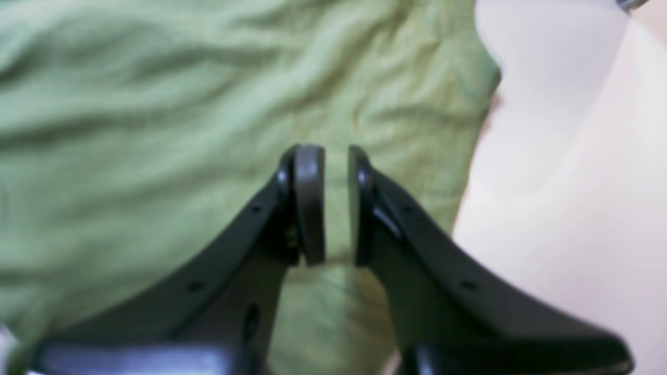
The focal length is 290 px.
<question>Give the depth of pixel (666, 227) relative to the camera. (Unit: millimetres) A rough figure will do. Return JSON.</question>
<answer>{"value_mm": 215}</answer>
<question>So how far away from us is pixel (201, 114) in this picture? (Unit: millimetres) A rough figure will do. Return JSON.</question>
<answer>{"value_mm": 166}</answer>
<question>Let me know the depth of pixel (142, 226). (Unit: millimetres) A rough figure will do. Return JSON.</question>
<answer>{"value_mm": 150}</answer>
<question>Of pixel (54, 69) and pixel (248, 313), which one is farther from the camera? Return JSON.</question>
<answer>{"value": "pixel (54, 69)"}</answer>
<question>At what distance from the camera does pixel (595, 303) appear? (Unit: millimetres) A rough figure will do. Return JSON.</question>
<answer>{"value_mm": 193}</answer>
<question>Can you estimate how far pixel (248, 313) is from pixel (142, 226)? (Unit: millimetres) A rough figure will do. Return JSON.</question>
<answer>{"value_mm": 114}</answer>
